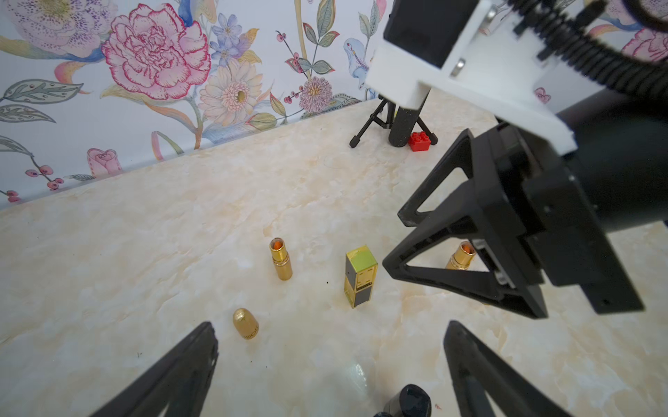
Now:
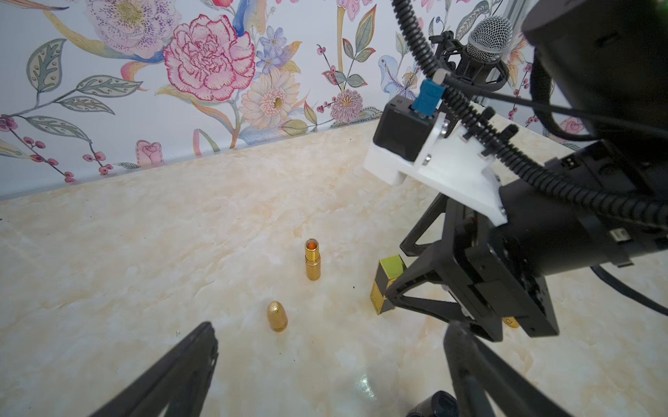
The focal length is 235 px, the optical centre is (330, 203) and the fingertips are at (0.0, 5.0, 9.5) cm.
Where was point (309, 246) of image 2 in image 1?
[275, 246]
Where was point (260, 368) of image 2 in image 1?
[230, 380]
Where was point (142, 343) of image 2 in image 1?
[99, 370]
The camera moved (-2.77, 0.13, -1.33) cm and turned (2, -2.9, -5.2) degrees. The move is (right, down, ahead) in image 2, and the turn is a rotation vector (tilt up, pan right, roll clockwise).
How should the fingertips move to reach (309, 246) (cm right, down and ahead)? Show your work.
Same point in image 1: (275, 246)
Lens distortion: small
Without the rotation = (275, 246) rotated by (-2, 2.9, 5.2) degrees = (283, 249)
Parallax in x = 283 - 309 = -26 px
Pixels from centre = 283 - 330 = -47 px
Depth = (focal length * move right - pixels from centre * move ahead) / parallax = (235 * (-2.77) - (-47) * (-1.33)) / (-26) = (-650.95 - 62.51) / (-26) = -713.46 / (-26) = 27.4 cm
Right of the camera ≈ -2.5 cm
Down from the camera ≈ 4.7 cm
From the fingertips = (right, down, depth) - fingertips = (-2.5, 4.7, 27.4) - (0.0, 5.0, 9.5) = (-2.5, -0.3, 17.9) cm
Between the fingers? no
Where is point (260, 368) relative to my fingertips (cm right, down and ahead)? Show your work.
Same point in image 1: (230, 380)
Lens distortion: small
Without the rotation = (230, 380) rotated by (-2, 2.9, 5.2) degrees = (225, 380)
Parallax in x = 225 - 260 = -35 px
Pixels from centre = 225 - 330 = -105 px
Depth = (focal length * move right - pixels from centre * move ahead) / parallax = (235 * (-2.77) - (-105) * (-1.33)) / (-35) = (-650.95 - 139.65) / (-35) = -790.6 / (-35) = 22.6 cm
Right of the camera ≈ -6.8 cm
Down from the camera ≈ 15.0 cm
From the fingertips = (right, down, depth) - fingertips = (-6.8, 15.0, 22.6) - (0.0, 5.0, 9.5) = (-6.8, 10.0, 13.1) cm
Between the fingers? no
